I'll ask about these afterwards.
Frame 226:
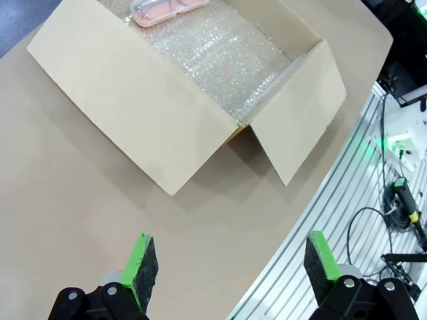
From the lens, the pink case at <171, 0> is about 17.2 inches away.
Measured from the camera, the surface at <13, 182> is 13.1 inches away.
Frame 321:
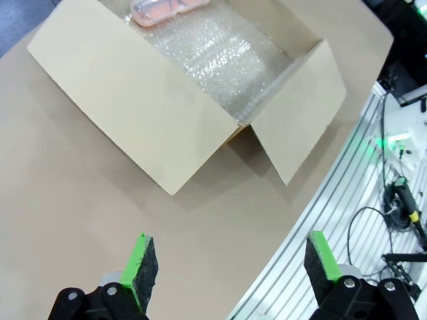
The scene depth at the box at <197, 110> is 13.4 inches.
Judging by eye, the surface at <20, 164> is 13.5 inches from the camera.
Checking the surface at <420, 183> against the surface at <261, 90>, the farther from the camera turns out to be the surface at <420, 183>.
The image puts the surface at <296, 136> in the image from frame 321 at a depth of 15.5 inches.
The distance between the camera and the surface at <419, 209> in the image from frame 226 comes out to 27.8 inches.
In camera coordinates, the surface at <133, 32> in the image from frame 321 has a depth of 12.9 inches.
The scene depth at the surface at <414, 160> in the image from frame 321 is 28.3 inches.
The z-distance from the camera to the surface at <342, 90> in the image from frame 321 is 18.1 inches.
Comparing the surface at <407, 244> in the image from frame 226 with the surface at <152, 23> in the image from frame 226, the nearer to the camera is the surface at <152, 23> in the image from frame 226.
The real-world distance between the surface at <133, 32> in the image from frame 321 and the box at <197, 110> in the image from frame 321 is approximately 5.6 inches.
